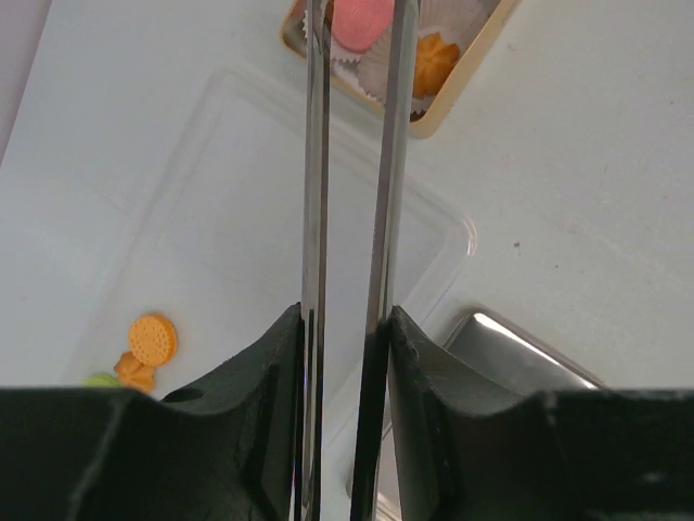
Vertical direction in the photo, the pink cookie seen at [360, 21] to the orange cookie seen at [153, 331]: down.
In this photo, the way the pink cookie seen at [360, 21] must go, left or right, to reach the orange cookie seen at [153, 331] is left.
